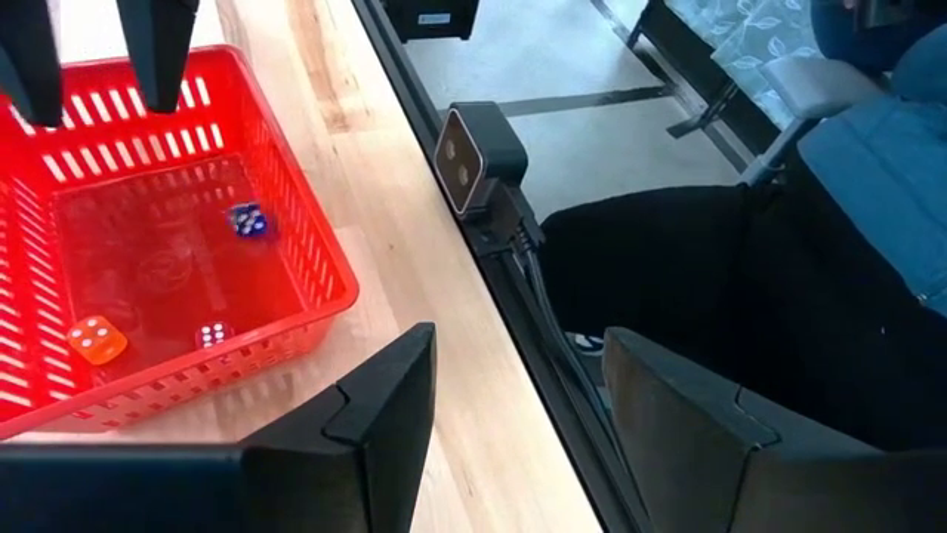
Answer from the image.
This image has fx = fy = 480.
If the left half of the photo were blacked out, could you still see the orange die at 96,339?
no
Is a leftward sweep from the image centre the one that risks meeting the basket at 123,250?
yes
Suppose a light puff of air blows the blue die at 247,219 slightly toward the camera's right. Do the blue die at 247,219 and the orange die at 96,339 end up closer together or further apart?
further apart
